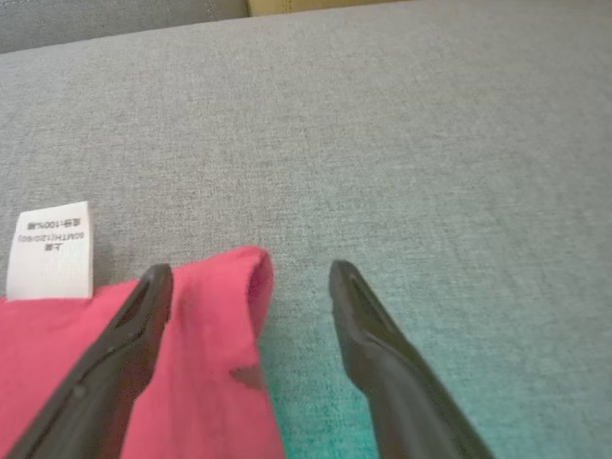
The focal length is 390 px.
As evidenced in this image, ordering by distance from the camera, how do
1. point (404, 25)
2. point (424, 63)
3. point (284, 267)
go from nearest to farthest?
point (284, 267), point (424, 63), point (404, 25)

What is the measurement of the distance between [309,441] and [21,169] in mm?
154

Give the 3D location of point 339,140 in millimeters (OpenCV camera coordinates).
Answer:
(13, -37, 168)

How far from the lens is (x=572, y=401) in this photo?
0.119 meters

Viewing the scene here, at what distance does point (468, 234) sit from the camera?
14.5 cm

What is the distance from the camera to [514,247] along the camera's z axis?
0.145 metres

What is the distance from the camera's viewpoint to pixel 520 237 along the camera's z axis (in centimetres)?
14.7

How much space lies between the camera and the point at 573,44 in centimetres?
22.6

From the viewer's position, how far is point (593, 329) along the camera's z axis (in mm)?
131

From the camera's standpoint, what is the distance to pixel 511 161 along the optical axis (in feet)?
0.548

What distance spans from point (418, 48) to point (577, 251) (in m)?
0.126

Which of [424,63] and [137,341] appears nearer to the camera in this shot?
[137,341]

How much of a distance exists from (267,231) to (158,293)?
5.6 cm

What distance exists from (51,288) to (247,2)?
40.0cm

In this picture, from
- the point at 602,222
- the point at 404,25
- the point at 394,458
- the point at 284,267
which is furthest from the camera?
the point at 404,25

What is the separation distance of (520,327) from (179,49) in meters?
0.206

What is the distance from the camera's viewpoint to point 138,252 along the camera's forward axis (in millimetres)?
131

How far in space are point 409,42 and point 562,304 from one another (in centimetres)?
15.1

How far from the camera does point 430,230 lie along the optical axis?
0.145 m

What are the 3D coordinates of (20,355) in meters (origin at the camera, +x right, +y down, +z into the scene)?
(-0.084, 0.037, 0.103)

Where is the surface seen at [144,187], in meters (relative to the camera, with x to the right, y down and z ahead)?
(-0.063, -0.017, 0.148)

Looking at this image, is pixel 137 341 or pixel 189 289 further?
pixel 189 289

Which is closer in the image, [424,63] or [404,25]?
[424,63]
